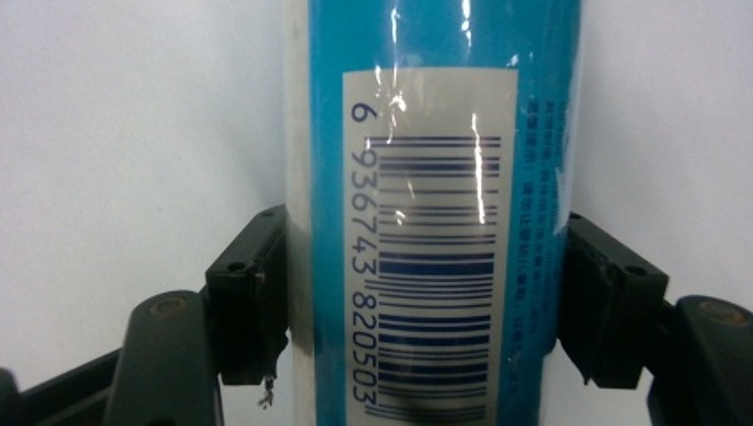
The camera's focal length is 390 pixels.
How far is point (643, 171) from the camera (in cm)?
12.9
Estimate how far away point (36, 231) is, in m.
0.11
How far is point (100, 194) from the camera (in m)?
0.11
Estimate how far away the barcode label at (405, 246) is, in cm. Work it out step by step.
Actual size ~ 2.5 cm
Edge pixels: (345, 246), (507, 246)
Apparent size = 507 - 345 = 162 px
Depth = focal length * actual size / apparent size = 390 * 2.5 / 162 = 6.0 cm
